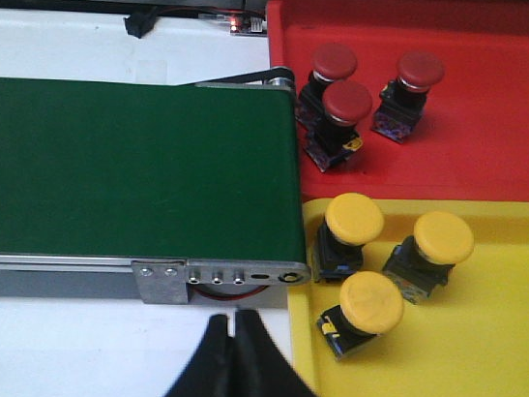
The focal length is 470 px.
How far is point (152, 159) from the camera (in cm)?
33.5
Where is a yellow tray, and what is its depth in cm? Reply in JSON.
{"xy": [447, 387], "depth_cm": 33.1}
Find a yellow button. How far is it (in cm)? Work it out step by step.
Pixel: (371, 300)
Edge pixels: (350, 322), (391, 281)
Size in the image = √((391 − 350)² + (322 − 281)²) = 58 px
Physical size ≈ 3.6 cm
Distance from the camera = focal length × physical size ÷ size in the image = 470 × 3.6 ÷ 58 = 29.2 cm
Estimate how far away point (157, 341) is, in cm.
34.2
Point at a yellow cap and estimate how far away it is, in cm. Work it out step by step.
Pixel: (354, 218)
Edge pixels: (334, 198), (374, 238)
Size in the image = √((374 − 334)² + (238 − 198)²) = 57 px
Physical size ≈ 3.6 cm
Distance from the camera = focal length × physical size ÷ size in the image = 470 × 3.6 ÷ 57 = 29.7 cm
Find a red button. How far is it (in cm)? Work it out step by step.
Pixel: (335, 61)
Edge pixels: (313, 61), (356, 61)
Size in the image = 356 − 313 = 43 px
Physical size ≈ 3.4 cm
Distance from the camera = focal length × physical size ÷ size in the image = 470 × 3.4 ÷ 43 = 37.2 cm
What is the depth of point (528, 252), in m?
0.390
